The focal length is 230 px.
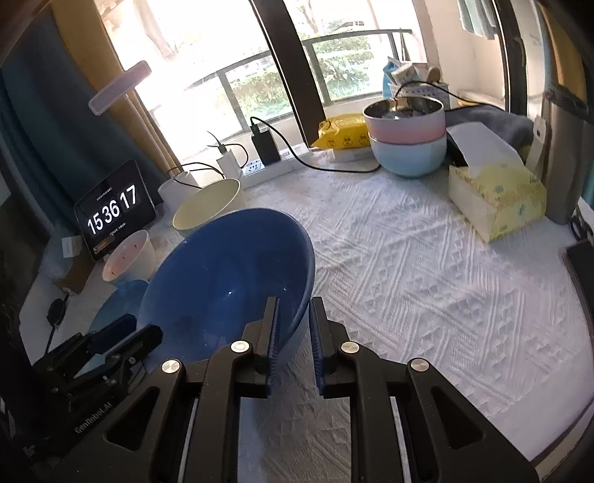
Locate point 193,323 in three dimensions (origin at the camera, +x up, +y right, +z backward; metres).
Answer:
(-0.080, -0.100, -0.200)

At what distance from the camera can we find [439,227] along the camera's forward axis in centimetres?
22.1

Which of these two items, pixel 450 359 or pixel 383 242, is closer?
pixel 450 359

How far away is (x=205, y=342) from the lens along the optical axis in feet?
0.63

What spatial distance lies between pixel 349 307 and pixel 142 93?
7.443 ft

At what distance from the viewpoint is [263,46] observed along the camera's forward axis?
1325 millimetres

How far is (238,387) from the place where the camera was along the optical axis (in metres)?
0.06

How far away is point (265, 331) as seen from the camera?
89 millimetres

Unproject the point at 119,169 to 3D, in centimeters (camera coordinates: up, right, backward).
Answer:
(18.1, -43.7, -42.7)

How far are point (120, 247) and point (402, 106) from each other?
551 millimetres

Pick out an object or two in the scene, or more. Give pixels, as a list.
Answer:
- yellow tissue box (494, 200)

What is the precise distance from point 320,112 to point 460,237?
0.45m

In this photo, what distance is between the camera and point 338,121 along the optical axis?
14.93 inches

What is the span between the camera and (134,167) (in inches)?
17.19

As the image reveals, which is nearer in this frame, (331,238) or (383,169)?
(331,238)

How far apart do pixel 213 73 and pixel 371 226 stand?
1947mm

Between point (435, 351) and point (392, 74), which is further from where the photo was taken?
point (392, 74)

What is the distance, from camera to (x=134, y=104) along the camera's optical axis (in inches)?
13.58
